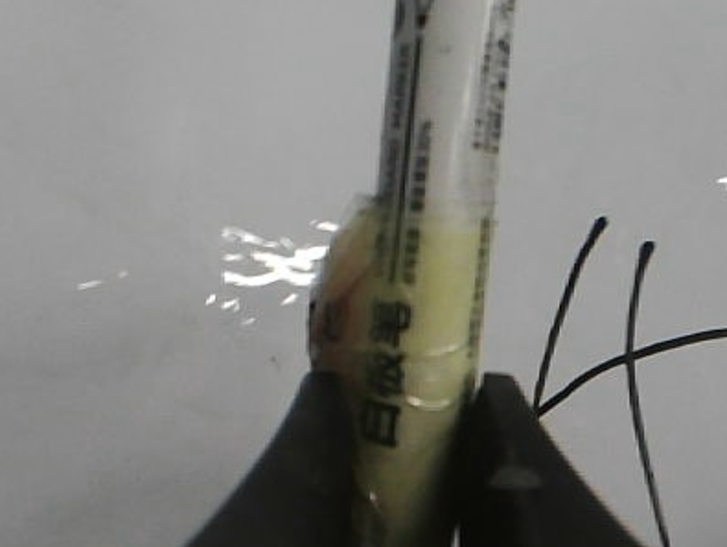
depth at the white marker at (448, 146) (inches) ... 4
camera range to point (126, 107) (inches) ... 8
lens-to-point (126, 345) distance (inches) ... 9
